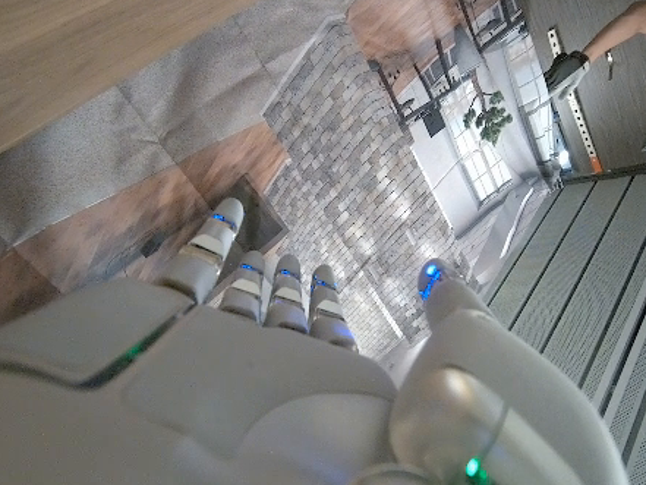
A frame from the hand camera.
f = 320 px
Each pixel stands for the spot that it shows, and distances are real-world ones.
Query: distance between pixel <375, 32> and pixel <635, 134>?
Result: About 6.1 feet
Query: Which is nearer to us in this shot, pixel <627, 333> or pixel <635, 134>?
Result: Pixel <627, 333>
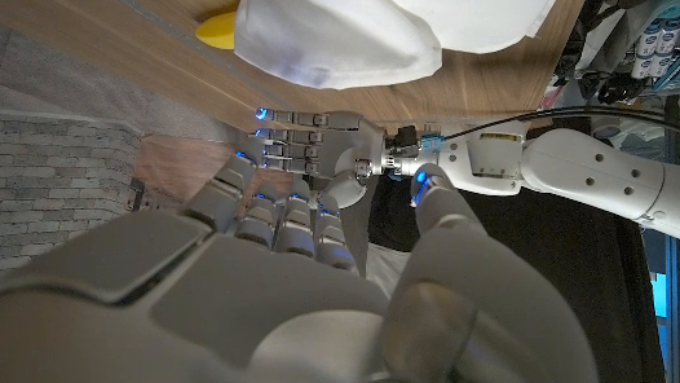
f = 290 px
Query: distance between pixel <398, 207> and the yellow toy banana at <220, 25>?
Result: About 3.3 feet
Query: Which is nearer to us in this shot, pixel <534, 258> or the towel at <385, 3>?
Result: The towel at <385, 3>
